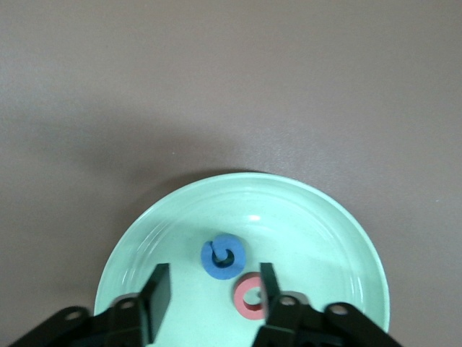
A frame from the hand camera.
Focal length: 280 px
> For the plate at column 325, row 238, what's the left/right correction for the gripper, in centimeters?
right: 7.8 centimeters
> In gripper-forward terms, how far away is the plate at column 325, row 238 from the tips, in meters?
around 0.036 meters
